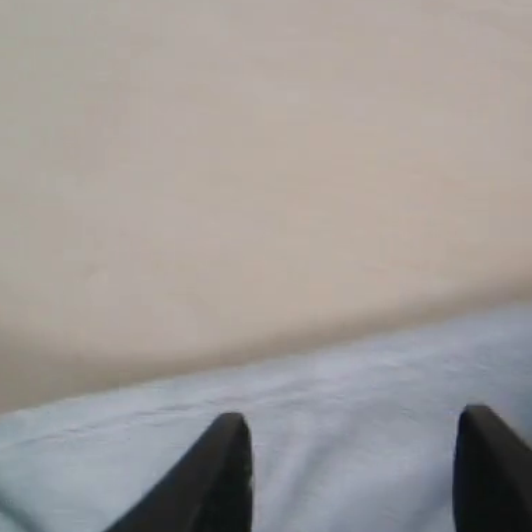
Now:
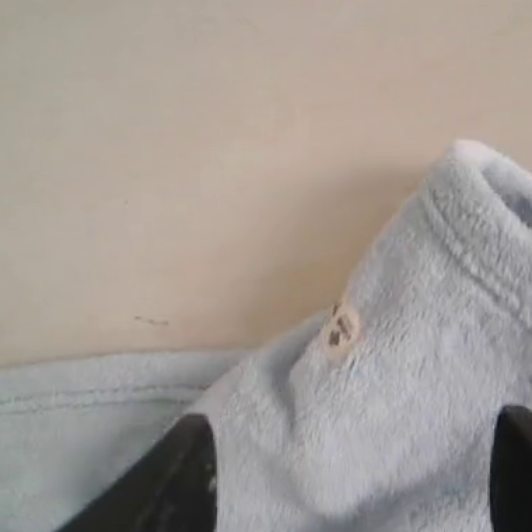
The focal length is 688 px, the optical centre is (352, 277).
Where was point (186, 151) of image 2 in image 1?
out of view
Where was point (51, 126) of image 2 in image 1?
out of view
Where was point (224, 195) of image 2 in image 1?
out of view
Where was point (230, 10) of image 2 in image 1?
out of view
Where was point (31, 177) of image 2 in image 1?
out of view
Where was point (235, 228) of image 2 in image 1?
out of view
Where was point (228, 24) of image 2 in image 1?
out of view
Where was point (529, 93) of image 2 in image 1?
out of view
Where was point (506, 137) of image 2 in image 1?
out of view
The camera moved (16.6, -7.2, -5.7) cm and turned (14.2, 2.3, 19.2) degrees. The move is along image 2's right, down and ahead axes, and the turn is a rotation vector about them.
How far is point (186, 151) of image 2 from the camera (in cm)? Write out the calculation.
In image 1: out of view, so can't triangulate
Estimated depth ≈ 33.1 cm
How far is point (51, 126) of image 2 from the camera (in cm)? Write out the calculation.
In image 1: out of view, so can't triangulate
Estimated depth ≈ 37.3 cm
